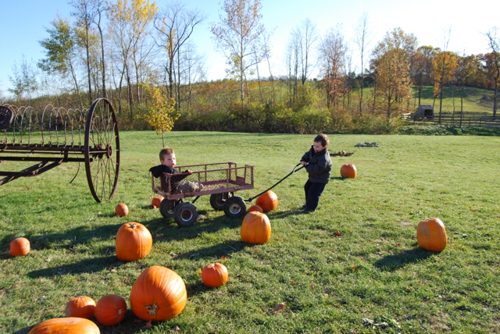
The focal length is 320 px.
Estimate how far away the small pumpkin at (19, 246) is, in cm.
485.2
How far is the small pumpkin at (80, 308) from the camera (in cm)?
328.5
